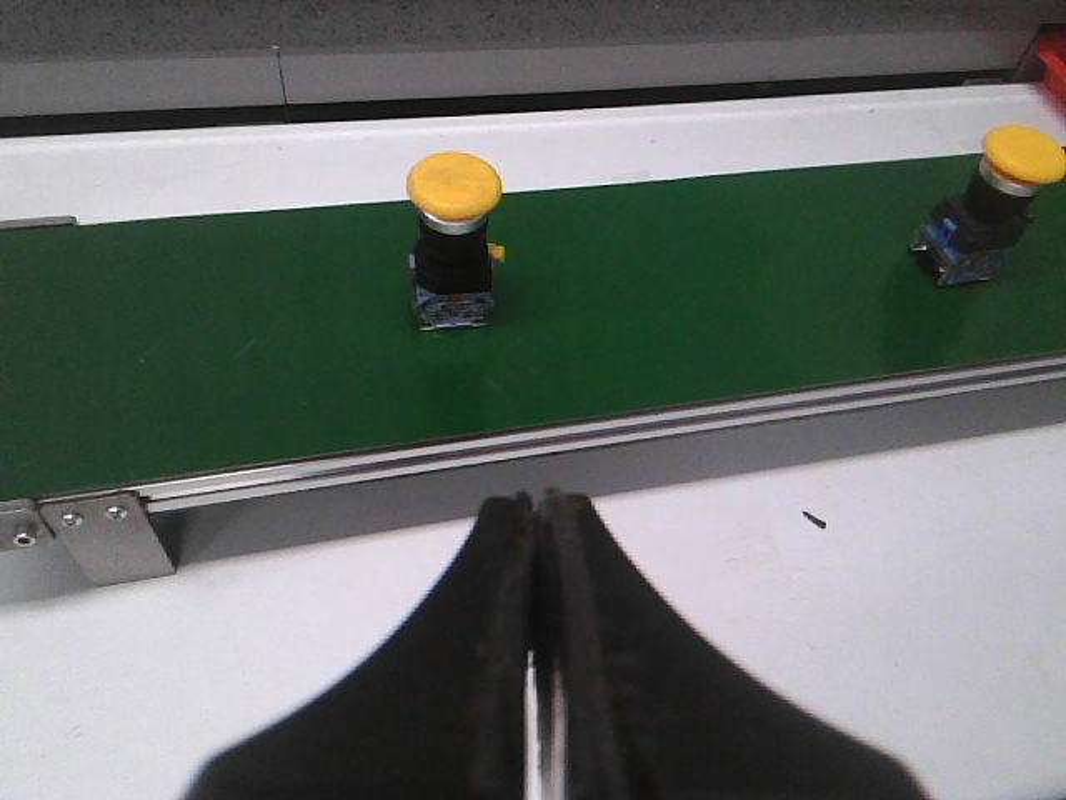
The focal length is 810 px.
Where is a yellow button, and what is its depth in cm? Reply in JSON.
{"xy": [453, 184], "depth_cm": 31.9}
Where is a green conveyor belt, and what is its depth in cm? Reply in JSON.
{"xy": [172, 349], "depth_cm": 34.9}
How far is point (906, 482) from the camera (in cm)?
42.5
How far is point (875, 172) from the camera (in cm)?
47.1
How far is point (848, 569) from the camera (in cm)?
39.0
